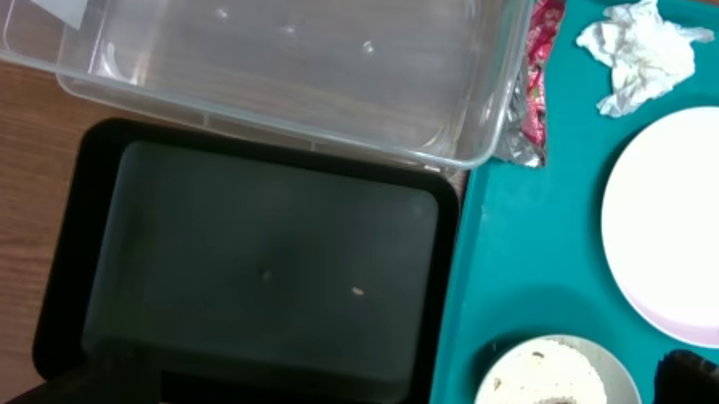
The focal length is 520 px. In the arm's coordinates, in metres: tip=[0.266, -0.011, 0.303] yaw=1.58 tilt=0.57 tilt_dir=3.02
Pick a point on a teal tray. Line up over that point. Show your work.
Teal tray: pixel (533, 287)
Going straight down, the gripper lands at: (373, 271)
Gap right in the picture ≈ 0.126 m
Gap up in the picture ≈ -0.013 m
Picture right, in the arm's axes = (cos(yaw), sin(yaw)) = (cos(1.58), sin(1.58)) = (-0.009, 1.000)
Picture up, in the arm's axes = (-sin(yaw), cos(yaw)) = (-1.000, -0.009)
Move = gap right * picture right + gap up * picture up = 0.126 * (-0.009, 1.000) + (-0.013) * (-1.000, -0.009) = (0.012, 0.126) m
Goal = tip + move = (0.266, -0.011) + (0.012, 0.126) = (0.278, 0.115) m
Distance to move = sqrt(0.012^2 + 0.126^2) = 0.127 m
Lined up before the move (within 0.02 m)? 0.127 >= 0.02, so no
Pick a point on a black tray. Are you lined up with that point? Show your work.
Black tray: pixel (252, 255)
Going straight down, the gripper lands at: (373, 271)
Gap right in the picture ≈ -0.092 m
Gap up in the picture ≈ 0.012 m
Picture right, in the arm's axes = (cos(yaw), sin(yaw)) = (cos(1.58), sin(1.58)) = (-0.009, 1.000)
Picture up, in the arm's axes = (-sin(yaw), cos(yaw)) = (-1.000, -0.009)
Move = gap right * picture right + gap up * picture up = -0.092 * (-0.009, 1.000) + 0.012 * (-1.000, -0.009) = (-0.011, -0.092) m
Goal = tip + move = (0.266, -0.011) + (-0.011, -0.092) = (0.255, -0.103) m
Distance to move = sqrt((-0.011)^2 + (-0.092)^2) = 0.093 m
Lined up (within 0.02 m)? 0.093 >= 0.02, so no
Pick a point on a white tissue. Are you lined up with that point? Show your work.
White tissue: pixel (637, 42)
Going straight down, the gripper lands at: (373, 271)
Gap right in the picture ≈ 0.201 m
Gap up in the picture ≈ 0.177 m
Picture right, in the arm's axes = (cos(yaw), sin(yaw)) = (cos(1.58), sin(1.58)) = (-0.009, 1.000)
Picture up, in the arm's axes = (-sin(yaw), cos(yaw)) = (-1.000, -0.009)
Move = gap right * picture right + gap up * picture up = 0.201 * (-0.009, 1.000) + 0.177 * (-1.000, -0.009) = (-0.179, 0.199) m
Goal = tip + move = (0.266, -0.011) + (-0.179, 0.199) = (0.087, 0.188) m
Distance to move = sqrt((-0.179)^2 + 0.199^2) = 0.268 m
Lined up (within 0.02 m)? 0.268 >= 0.02, so no
